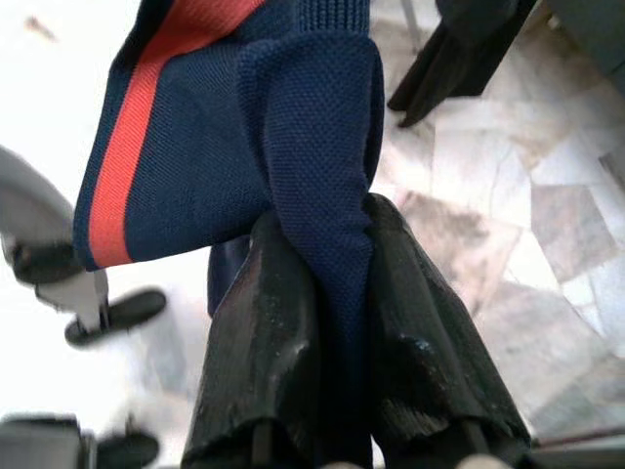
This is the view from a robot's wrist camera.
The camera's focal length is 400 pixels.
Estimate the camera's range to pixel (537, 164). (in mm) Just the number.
1175
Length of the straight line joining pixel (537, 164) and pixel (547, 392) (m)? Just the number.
0.640
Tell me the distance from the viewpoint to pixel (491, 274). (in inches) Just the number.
39.7
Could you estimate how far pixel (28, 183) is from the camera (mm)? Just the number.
398
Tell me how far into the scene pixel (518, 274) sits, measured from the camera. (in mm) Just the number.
1020
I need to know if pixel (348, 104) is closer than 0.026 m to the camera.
no
